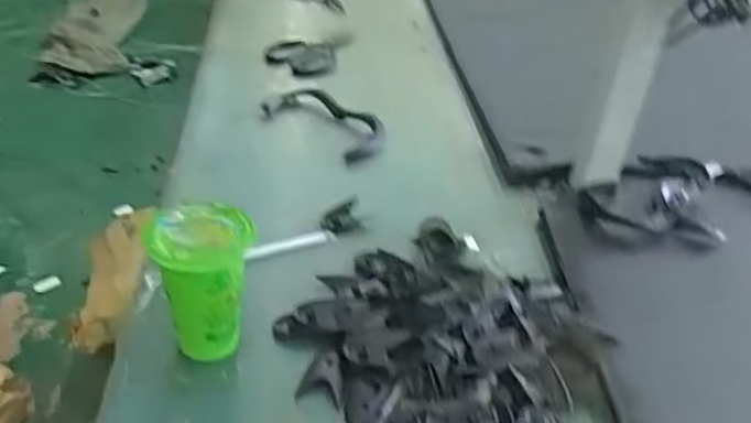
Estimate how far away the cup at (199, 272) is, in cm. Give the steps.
Endpoints: (199, 203), (200, 361)
Actual span: about 13.8 cm
Span in pixels = sqrt((200 - 199)^2 + (361 - 203)^2) = 158 px
Focal length: about 720 px
Distance = focal length * actual span / span in pixels = 720 * 13.8 / 158 = 62.9 cm
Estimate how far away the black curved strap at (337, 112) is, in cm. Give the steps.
Endpoints: (275, 96), (379, 152)
Actual span: about 16.2 cm
Span in pixels = sqrt((379 - 275)^2 + (152 - 96)^2) = 118 px
Distance = focal length * actual span / span in pixels = 720 * 16.2 / 118 = 98.8 cm
